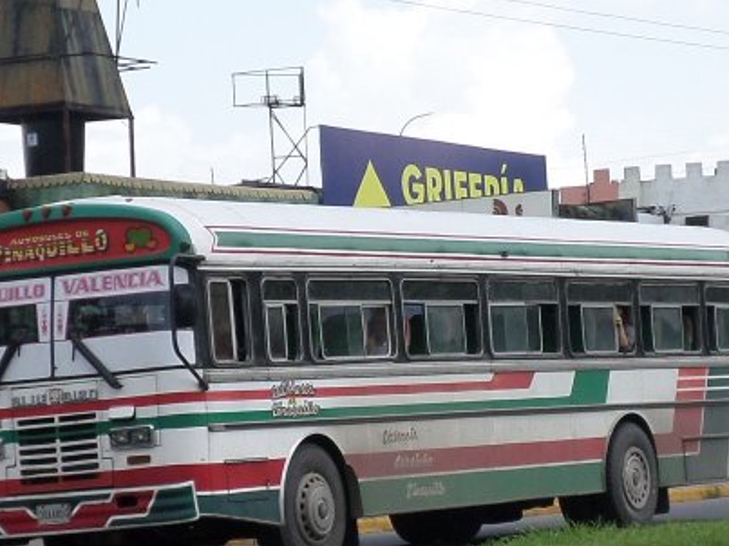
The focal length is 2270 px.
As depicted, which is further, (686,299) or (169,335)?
(686,299)

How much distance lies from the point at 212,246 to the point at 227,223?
1.31ft

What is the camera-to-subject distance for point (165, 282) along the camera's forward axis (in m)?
16.9

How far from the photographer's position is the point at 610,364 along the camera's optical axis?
21835 mm

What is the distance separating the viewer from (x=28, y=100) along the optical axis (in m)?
45.5

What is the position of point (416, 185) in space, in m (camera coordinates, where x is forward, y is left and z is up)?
(43.29, -1.00, 1.68)

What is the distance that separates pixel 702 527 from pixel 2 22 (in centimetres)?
2965

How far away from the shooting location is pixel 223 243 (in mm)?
17321

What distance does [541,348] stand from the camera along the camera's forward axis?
68.7 feet

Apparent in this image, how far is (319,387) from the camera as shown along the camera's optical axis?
18.1 metres

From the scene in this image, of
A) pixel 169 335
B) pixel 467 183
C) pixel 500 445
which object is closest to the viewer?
pixel 169 335

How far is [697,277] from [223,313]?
7.57 meters

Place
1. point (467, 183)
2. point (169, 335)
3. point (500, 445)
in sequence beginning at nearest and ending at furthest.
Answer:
point (169, 335) → point (500, 445) → point (467, 183)

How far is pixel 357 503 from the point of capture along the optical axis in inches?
721

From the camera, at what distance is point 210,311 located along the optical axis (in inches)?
673

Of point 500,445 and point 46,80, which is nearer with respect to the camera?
point 500,445

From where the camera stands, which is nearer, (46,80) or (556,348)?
(556,348)

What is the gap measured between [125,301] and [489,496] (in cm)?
450

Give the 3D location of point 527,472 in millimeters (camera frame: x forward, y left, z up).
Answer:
(20502, -1466, -1801)

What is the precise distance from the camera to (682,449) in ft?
75.1

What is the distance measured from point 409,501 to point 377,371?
1151 mm

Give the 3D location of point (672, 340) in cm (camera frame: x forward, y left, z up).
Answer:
(2288, -309, -68)

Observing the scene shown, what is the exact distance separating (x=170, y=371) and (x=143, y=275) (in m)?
0.77
